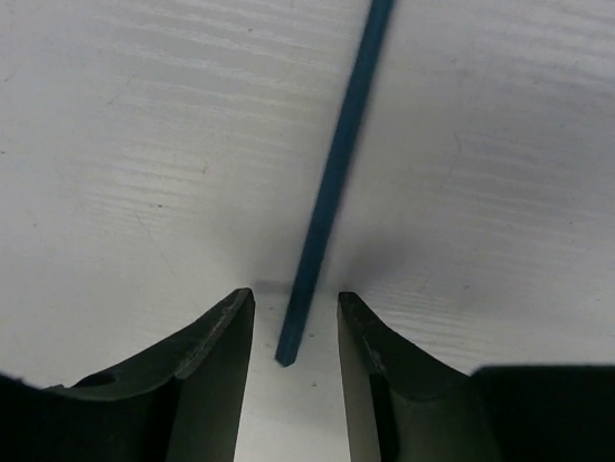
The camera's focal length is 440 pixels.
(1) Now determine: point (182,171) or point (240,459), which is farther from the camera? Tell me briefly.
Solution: Point (240,459) is the farther one.
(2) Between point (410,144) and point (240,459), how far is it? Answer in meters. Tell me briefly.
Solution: Around 0.161 m, point to point.
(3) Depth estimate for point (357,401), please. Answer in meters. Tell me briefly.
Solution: It's 0.088 m away.
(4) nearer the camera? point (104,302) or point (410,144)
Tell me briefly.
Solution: Point (410,144) is nearer.
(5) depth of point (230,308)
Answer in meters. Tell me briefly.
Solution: It's roughly 0.122 m from the lens.
